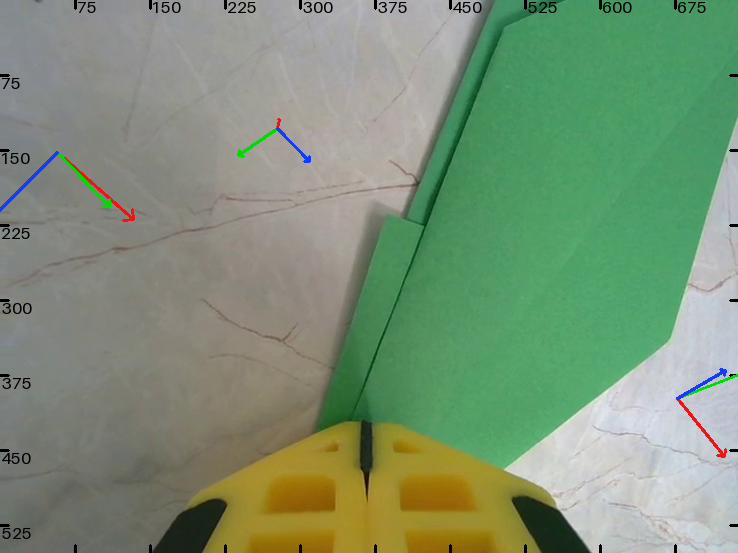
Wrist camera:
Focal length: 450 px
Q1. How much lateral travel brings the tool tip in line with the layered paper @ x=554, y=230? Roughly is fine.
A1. 0.05 m to the right

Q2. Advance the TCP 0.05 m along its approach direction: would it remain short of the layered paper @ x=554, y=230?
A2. nope

